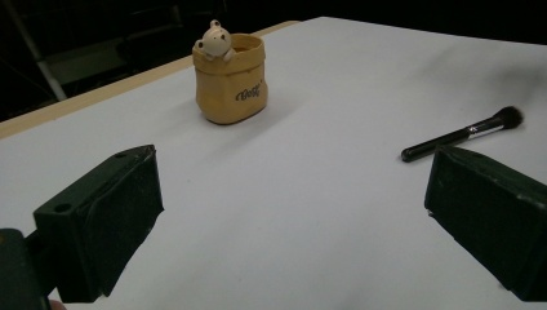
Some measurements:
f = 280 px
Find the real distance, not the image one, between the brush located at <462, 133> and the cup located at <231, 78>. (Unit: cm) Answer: It comes to 23.1 centimetres.
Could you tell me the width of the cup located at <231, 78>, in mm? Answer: Looks like 72 millimetres.
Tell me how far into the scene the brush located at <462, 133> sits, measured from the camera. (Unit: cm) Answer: I'd estimate 26.6 centimetres.
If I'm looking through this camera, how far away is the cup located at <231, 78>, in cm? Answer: I'd say 28.3 centimetres.
